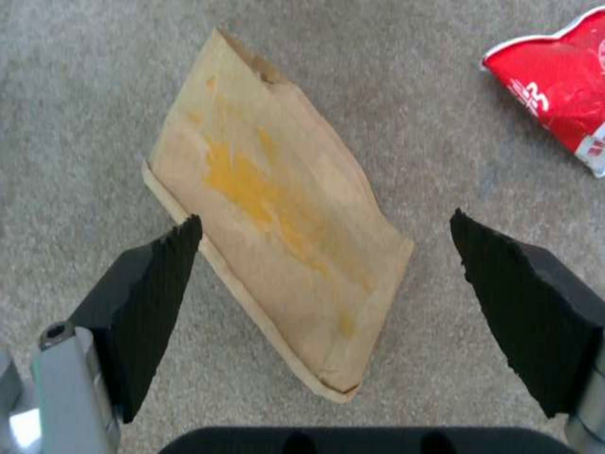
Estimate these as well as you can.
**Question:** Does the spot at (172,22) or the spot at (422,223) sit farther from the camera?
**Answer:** the spot at (172,22)

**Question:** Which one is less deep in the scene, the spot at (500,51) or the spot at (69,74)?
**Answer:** the spot at (500,51)

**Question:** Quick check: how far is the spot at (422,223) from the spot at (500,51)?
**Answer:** 4.7 inches

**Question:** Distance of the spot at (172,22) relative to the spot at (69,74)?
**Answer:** 3.9 inches

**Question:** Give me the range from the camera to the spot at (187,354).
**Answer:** 8.9 inches

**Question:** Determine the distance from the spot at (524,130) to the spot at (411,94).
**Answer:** 3.6 inches

